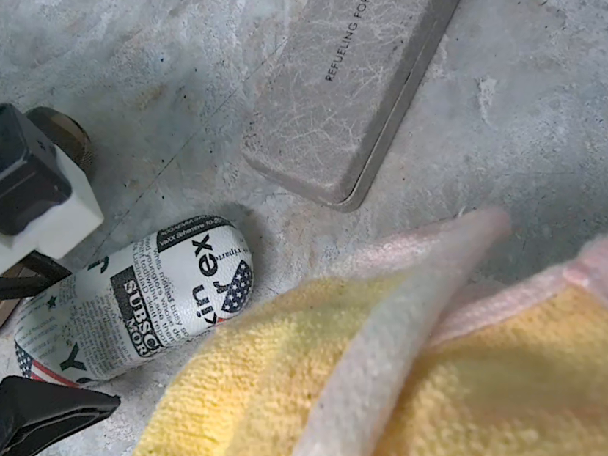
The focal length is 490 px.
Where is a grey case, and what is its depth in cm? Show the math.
Position in the image: (339, 92)
Opposite edges: (306, 3), (428, 63)
Size in the image = √((428 − 306)² + (63 − 3)²) = 136 px
True size ≈ 7.3 cm
Distance from the camera = focal length × true size / size in the image = 490 × 7.3 / 136 = 26.3 cm
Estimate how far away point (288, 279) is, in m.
0.274
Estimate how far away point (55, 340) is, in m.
0.288
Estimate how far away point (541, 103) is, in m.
0.249
